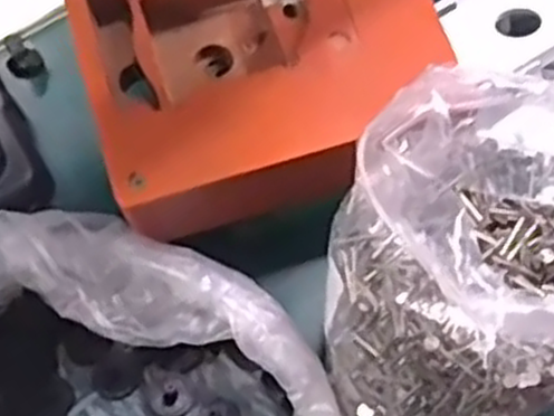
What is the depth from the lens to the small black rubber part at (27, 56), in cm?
44.0
